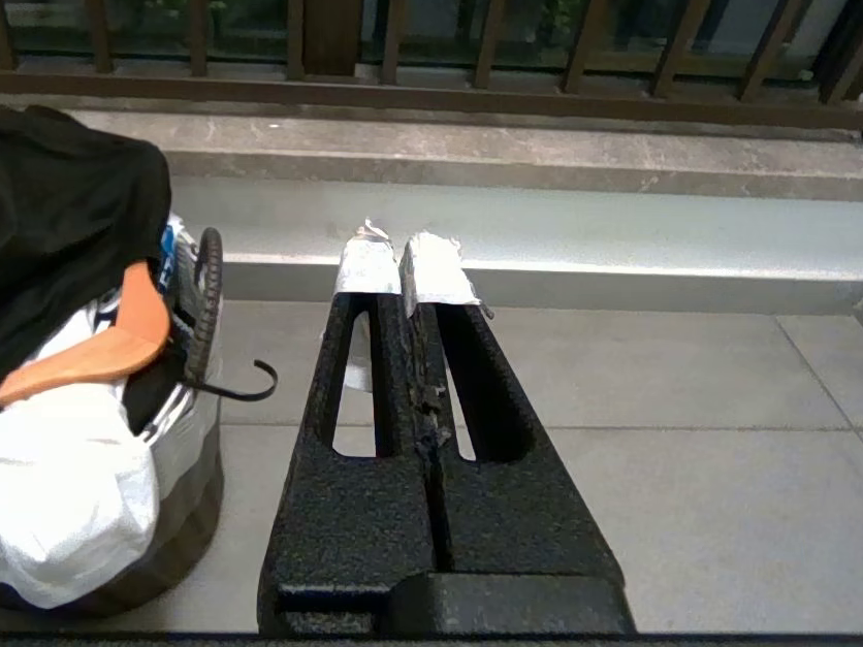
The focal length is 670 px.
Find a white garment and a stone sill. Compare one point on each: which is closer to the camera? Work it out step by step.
White garment: pixel (46, 509), depth ≈ 38.5 cm
Stone sill: pixel (336, 144), depth ≈ 85.5 cm
Comparison: 38.5 < 85.5
Closer to the camera: white garment
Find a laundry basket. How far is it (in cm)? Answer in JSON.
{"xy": [180, 433], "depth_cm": 48.1}
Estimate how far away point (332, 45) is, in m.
0.871
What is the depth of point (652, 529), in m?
0.758
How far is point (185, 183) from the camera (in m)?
0.909
